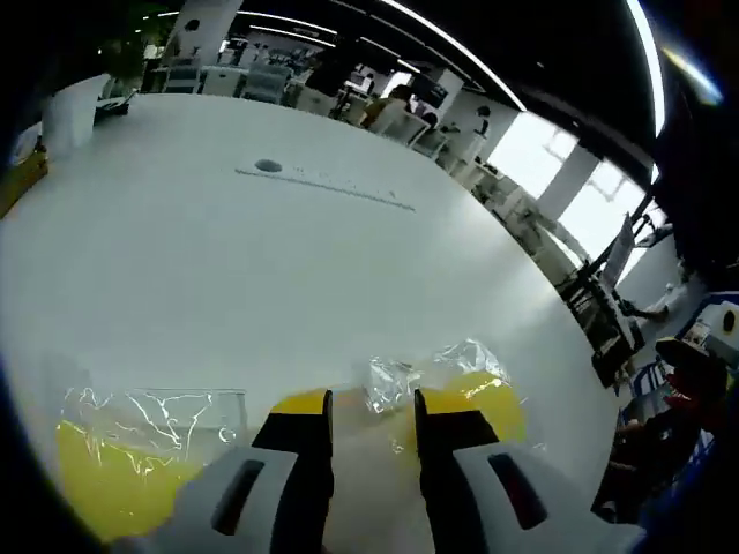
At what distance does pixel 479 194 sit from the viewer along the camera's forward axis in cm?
409.7

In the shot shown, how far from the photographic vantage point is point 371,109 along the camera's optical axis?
2054 millimetres

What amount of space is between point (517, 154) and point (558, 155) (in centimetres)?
94.4

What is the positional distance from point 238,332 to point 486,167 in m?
4.91

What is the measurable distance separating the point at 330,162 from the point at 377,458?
1.454ft

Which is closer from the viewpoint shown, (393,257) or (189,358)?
(189,358)

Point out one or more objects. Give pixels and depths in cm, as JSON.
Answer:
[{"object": "white table", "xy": [289, 254], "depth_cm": 20.6}]

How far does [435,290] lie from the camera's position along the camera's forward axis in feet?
0.88

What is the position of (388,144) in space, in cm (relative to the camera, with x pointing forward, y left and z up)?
(80.1, -5.0, 48.3)

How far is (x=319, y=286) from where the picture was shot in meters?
0.20

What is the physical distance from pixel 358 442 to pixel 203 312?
129 mm

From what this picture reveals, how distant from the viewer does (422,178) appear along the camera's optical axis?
616mm

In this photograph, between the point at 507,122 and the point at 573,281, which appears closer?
the point at 573,281

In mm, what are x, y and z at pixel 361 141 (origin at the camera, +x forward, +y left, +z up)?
(661, 39, 412)

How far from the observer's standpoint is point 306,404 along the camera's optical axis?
0.09m

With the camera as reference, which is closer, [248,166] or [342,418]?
[342,418]

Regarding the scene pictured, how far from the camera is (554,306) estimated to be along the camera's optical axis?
0.46 metres

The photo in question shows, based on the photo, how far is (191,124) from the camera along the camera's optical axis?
0.31m
